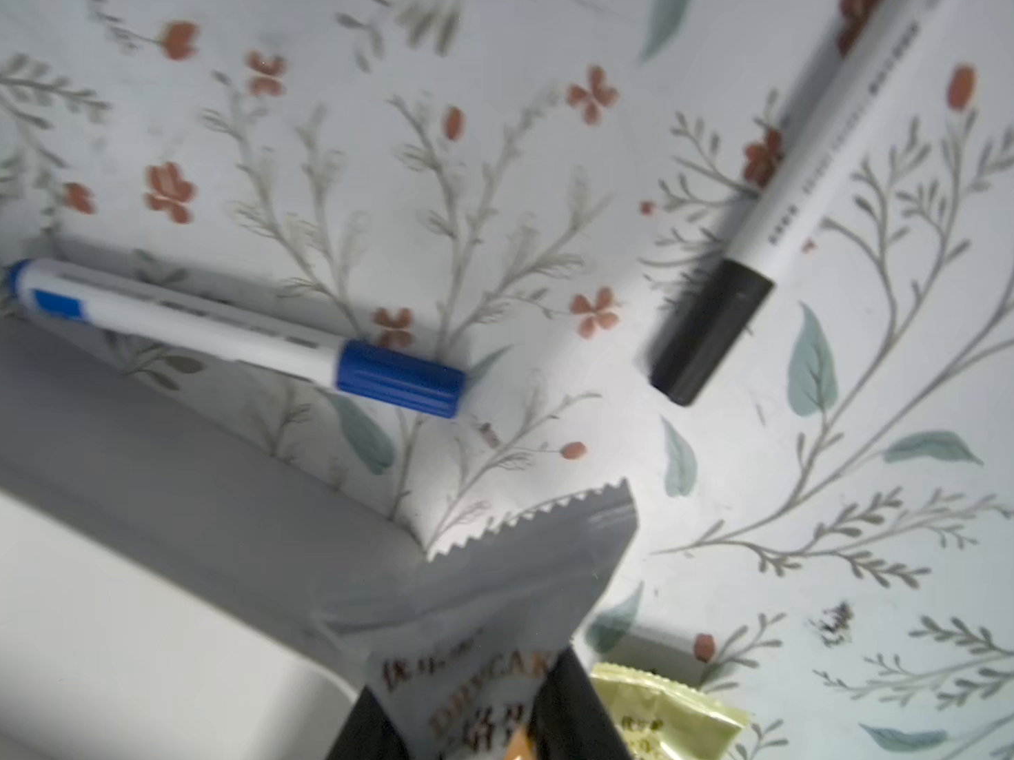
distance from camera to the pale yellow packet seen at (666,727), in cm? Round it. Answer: about 16 centimetres
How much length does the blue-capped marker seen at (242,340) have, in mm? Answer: about 143 millimetres
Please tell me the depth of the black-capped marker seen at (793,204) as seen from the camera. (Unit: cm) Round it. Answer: about 12 centimetres
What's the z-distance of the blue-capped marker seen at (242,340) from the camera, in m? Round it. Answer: about 0.14 metres
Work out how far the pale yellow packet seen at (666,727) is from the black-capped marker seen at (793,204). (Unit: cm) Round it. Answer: about 16 centimetres
